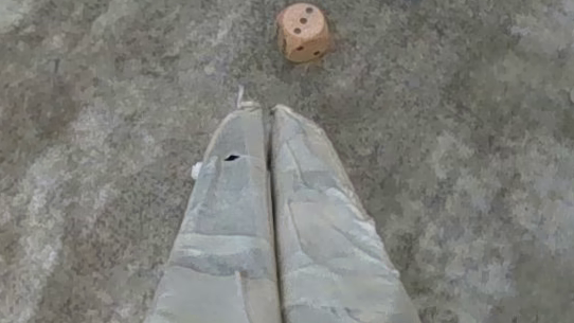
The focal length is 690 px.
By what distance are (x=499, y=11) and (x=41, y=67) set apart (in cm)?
54.2

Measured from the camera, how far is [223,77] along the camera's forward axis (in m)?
0.776

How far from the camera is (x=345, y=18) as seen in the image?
0.824m

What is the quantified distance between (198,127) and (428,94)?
0.262 m

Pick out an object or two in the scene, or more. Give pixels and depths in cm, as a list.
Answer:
- tan die [304, 32]: 75.1 cm

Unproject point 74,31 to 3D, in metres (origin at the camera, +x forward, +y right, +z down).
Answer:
(0.777, -0.250, -0.152)

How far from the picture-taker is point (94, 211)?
2.291 feet

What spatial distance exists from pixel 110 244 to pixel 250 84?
0.781ft

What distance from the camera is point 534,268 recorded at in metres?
0.734

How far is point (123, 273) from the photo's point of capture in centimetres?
67.7

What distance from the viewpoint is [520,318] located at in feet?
2.337

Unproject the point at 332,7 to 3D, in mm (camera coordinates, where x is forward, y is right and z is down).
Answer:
(828, 49, -182)

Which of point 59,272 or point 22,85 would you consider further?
point 22,85

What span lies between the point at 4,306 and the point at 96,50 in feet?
0.998

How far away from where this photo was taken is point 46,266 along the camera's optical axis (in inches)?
26.36

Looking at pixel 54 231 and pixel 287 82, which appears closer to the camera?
pixel 54 231

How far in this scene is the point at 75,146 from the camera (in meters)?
0.722

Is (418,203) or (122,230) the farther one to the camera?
(418,203)
